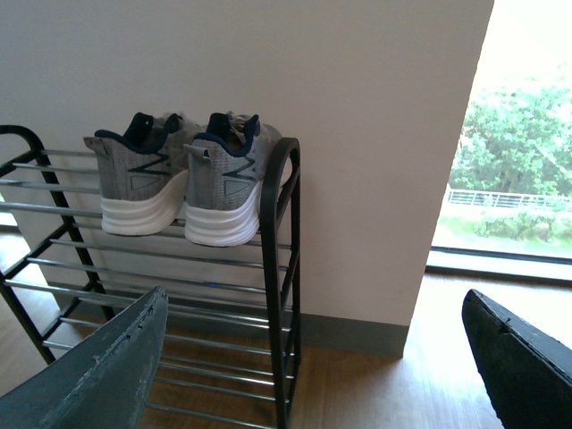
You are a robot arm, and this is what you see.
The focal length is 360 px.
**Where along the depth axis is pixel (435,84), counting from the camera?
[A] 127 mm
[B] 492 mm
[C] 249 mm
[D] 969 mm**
[B]

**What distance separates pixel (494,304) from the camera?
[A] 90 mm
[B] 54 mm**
[A]

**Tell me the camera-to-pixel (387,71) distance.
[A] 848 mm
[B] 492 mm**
[B]

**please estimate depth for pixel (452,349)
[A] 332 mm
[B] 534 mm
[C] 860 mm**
[C]

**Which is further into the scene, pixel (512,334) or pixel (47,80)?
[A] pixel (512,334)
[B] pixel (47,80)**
[B]

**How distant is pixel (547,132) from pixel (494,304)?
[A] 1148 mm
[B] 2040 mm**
[A]

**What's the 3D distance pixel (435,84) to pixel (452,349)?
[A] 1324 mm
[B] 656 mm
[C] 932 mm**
[B]

